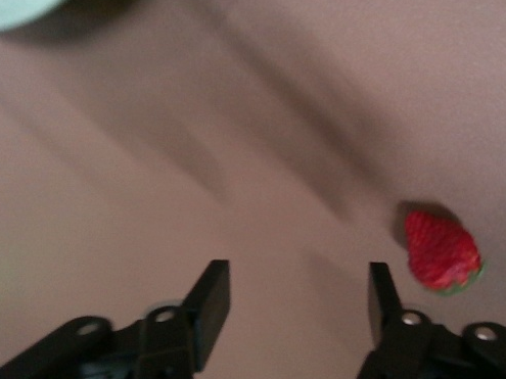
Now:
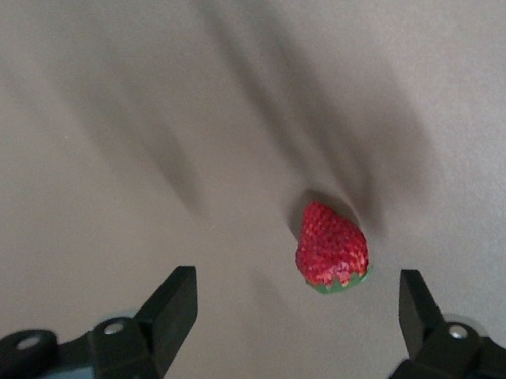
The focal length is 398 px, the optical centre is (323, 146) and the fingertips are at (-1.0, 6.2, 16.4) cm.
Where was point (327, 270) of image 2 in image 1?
[444, 274]
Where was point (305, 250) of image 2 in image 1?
[418, 260]
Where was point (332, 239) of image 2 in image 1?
[441, 244]
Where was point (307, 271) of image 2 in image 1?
[424, 278]
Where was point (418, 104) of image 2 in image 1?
[491, 95]
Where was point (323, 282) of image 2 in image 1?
[443, 286]
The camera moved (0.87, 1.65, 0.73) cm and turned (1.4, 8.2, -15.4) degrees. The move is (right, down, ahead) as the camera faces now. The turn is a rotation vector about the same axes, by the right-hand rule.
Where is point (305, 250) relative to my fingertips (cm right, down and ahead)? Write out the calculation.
In image 1: (418, 260)
Lens distortion: small
Corrected for the turn = (418, 260) rotated by (-1.4, -8.2, 15.4) degrees = (326, 282)
Shift in y = 282 − 250 = 32 px
Pixels from centre = 282 − 146 = 136 px
Depth = (focal length × move down − pixels from centre × move ahead) / shift = (398 × 1.65 − 136 × 0.73) / 32 = (656.7 − 99.28) / 32 = 557.42 / 32 = 17.4 cm
Right of the camera = (x − centre x) × depth / focal length = (305 − 323) × 17.4 / 398 = -0.8 cm
Down from the camera = (y − centre y) × depth / focal length = (250 − 146) × 17.4 / 398 = 4.5 cm
From the fingertips = (right, down, depth) − fingertips = (-0.8, 4.5, 17.4) − (-1.0, 6.2, 16.4) = (0.2, -1.7, 1.0) cm
Between the fingers? maybe
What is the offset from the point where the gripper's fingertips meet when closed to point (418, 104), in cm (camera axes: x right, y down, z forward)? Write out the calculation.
In image 1: (491, 95)
Lens distortion: small
Corrected for the turn = (491, 95) rotated by (-1.4, -8.2, 15.4) degrees = (433, 144)
Shift in y = 144 − 104 = 40 px
Pixels from centre = 144 − 146 = -2 px
Depth = (focal length × move down − pixels from centre × move ahead) / shift = (398 × 1.65 − (-2) × 0.73) / 40 = (656.7 − (-1.46)) / 40 = 658.16 / 40 = 16.5 cm
Right of the camera = (x − centre x) × depth / focal length = (418 − 323) × 16.5 / 398 = 3.9 cm
Down from the camera = (y − centre y) × depth / focal length = (104 − 146) × 16.5 / 398 = -1.7 cm
From the fingertips = (right, down, depth) − fingertips = (3.9, -1.7, 16.5) − (-1.0, 6.2, 16.4) = (4.9, -7.9, 0.1) cm
Between the fingers? no
